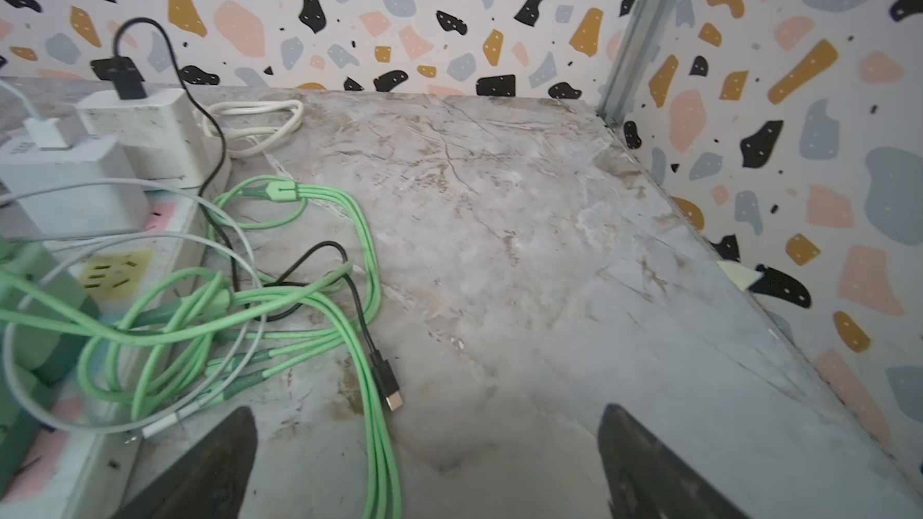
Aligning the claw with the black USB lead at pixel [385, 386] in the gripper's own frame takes 2.4 cm to the left and 6.2 cm down.
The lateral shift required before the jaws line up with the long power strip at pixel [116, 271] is 17.4 cm to the left.
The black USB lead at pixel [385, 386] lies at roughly 18.1 cm from the camera.
